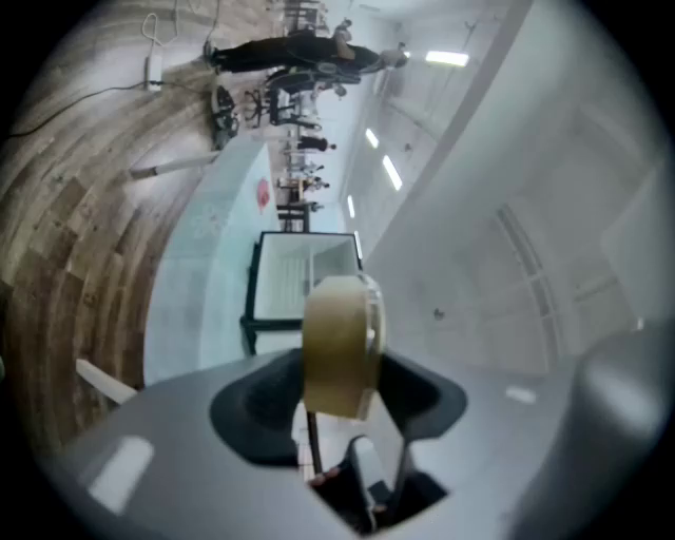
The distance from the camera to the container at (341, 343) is 0.086 metres.
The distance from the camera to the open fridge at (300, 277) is 0.820 metres.
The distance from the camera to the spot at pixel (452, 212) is 1.633 metres.
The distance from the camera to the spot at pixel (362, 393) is 0.082 metres.
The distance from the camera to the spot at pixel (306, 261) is 0.867 metres.
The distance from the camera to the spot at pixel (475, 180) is 1.221 metres.
